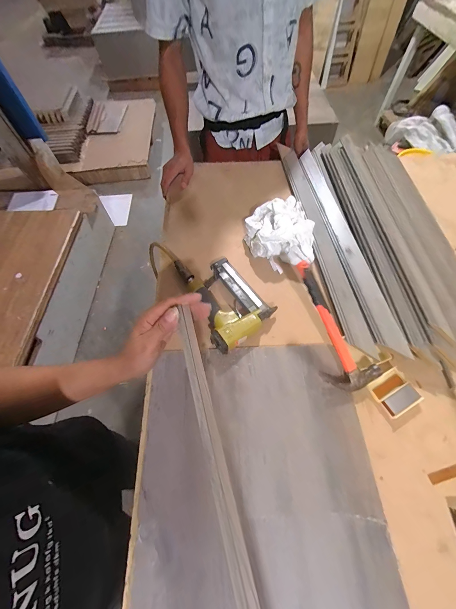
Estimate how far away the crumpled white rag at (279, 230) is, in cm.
61.1
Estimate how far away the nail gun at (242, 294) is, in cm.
54.2
